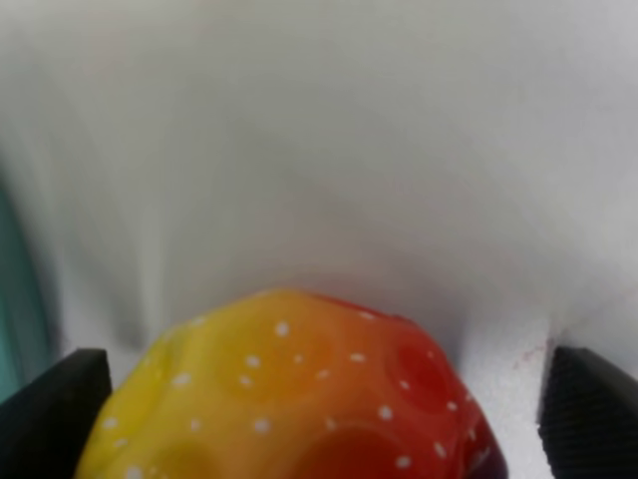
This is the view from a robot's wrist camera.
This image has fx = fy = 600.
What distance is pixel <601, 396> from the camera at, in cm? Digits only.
10.2
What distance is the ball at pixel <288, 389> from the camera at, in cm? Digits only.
8.0
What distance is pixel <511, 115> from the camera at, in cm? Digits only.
11.1
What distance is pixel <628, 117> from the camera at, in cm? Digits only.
10.8
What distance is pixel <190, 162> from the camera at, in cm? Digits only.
12.4
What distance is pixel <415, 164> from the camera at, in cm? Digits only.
11.7
